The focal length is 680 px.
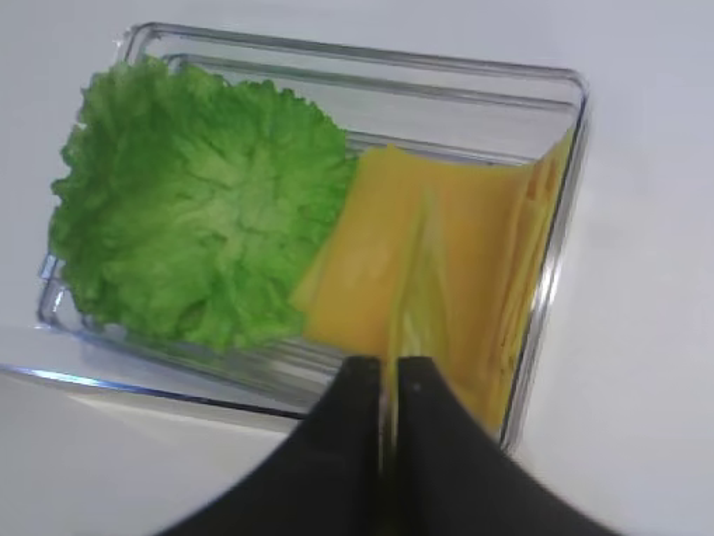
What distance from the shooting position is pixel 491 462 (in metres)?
0.081

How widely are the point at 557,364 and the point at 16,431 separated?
0.860 ft

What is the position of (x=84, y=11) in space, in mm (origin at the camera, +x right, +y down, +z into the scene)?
(-155, -146, 402)

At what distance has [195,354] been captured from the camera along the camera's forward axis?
0.303 metres

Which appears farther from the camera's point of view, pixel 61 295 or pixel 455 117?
pixel 455 117

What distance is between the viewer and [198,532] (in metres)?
0.064

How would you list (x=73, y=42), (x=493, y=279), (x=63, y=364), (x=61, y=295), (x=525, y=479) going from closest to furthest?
(x=525, y=479) < (x=493, y=279) < (x=61, y=295) < (x=63, y=364) < (x=73, y=42)

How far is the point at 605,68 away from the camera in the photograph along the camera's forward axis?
294mm

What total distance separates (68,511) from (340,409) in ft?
0.941

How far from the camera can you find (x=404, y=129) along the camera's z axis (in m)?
0.317

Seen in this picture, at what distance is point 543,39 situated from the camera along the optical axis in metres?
0.307

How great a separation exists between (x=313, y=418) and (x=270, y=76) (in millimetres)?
265

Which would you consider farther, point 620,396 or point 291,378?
point 291,378

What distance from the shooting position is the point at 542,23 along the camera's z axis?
309 millimetres

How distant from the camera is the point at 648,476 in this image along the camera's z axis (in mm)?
255

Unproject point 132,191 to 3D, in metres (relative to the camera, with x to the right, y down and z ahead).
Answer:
(-0.093, -0.032, 0.291)

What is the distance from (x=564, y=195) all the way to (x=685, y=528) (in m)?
0.135

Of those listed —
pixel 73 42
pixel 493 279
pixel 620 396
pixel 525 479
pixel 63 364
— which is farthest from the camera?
pixel 73 42

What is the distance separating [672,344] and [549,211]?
83 millimetres

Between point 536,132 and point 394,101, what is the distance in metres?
0.068

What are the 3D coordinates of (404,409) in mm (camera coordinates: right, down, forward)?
(7, 20, 98)

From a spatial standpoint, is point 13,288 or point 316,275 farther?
point 13,288

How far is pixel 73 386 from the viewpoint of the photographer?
33.6 cm
